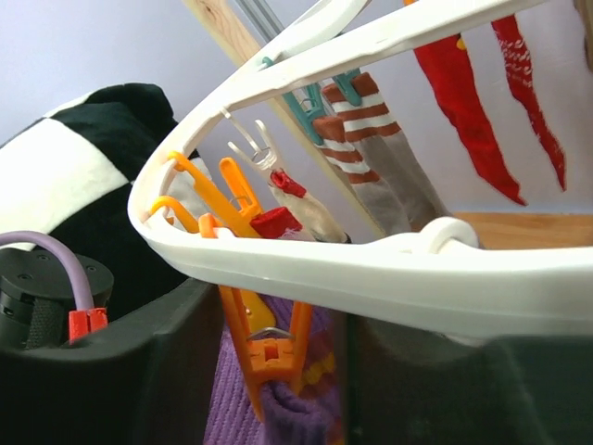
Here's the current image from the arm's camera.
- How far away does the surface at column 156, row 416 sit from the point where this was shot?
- 6.5 centimeters
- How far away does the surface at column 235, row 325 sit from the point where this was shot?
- 12.9 centimeters
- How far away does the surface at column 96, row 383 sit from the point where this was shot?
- 4.7 centimeters
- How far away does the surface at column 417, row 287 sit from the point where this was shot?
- 7.9 centimeters
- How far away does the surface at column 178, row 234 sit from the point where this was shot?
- 14.2 centimeters
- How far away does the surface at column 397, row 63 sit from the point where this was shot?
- 62.4 centimeters
